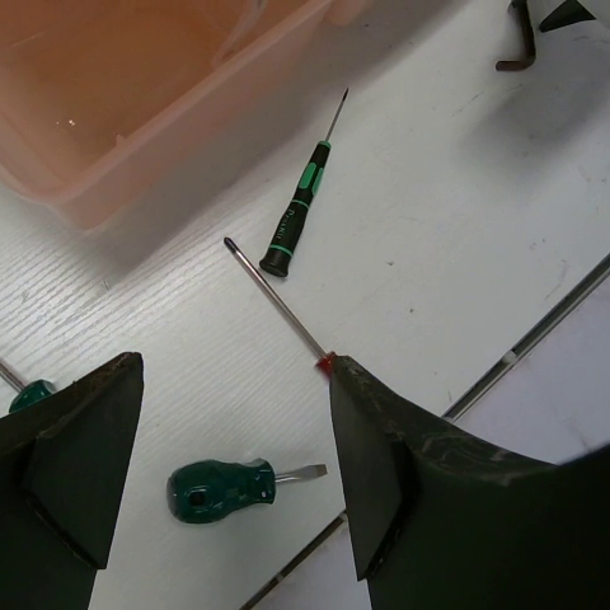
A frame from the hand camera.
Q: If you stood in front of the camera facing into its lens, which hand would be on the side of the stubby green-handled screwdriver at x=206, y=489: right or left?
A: right
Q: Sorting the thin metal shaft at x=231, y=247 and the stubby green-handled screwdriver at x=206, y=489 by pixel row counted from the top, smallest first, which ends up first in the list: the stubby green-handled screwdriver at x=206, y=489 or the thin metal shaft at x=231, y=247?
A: the thin metal shaft
